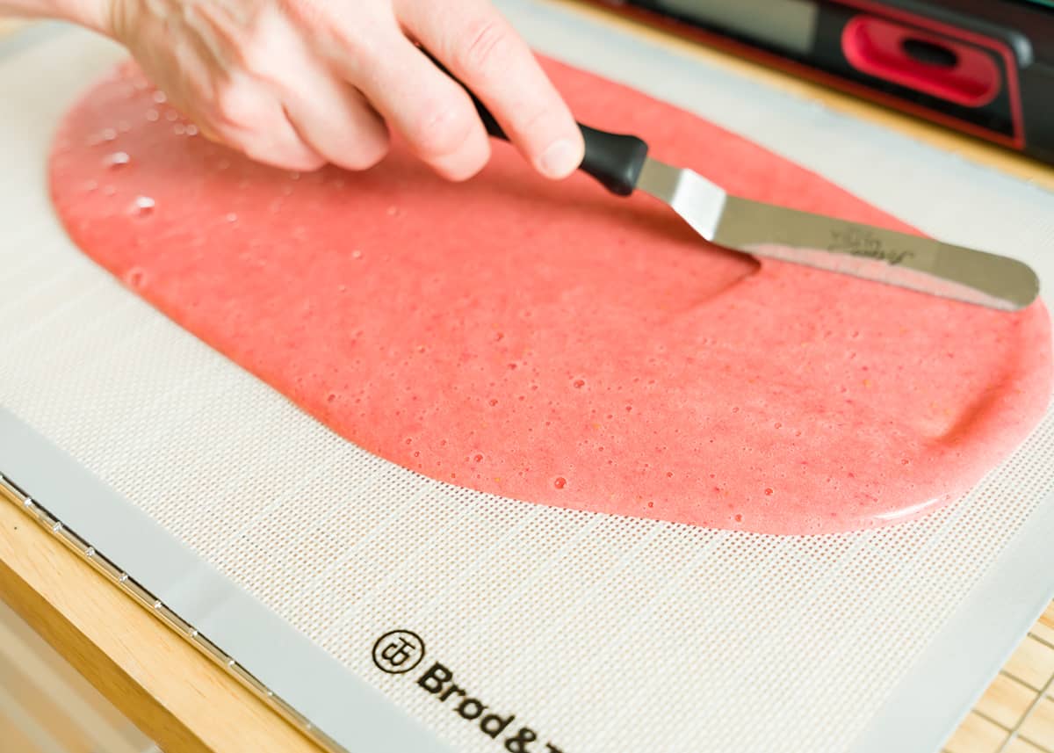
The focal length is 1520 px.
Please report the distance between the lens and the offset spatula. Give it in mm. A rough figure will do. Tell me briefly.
Roughly 454mm.

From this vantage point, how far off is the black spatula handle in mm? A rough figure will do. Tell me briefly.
459mm.

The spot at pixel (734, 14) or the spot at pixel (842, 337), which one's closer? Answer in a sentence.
The spot at pixel (842, 337) is the nearer one.

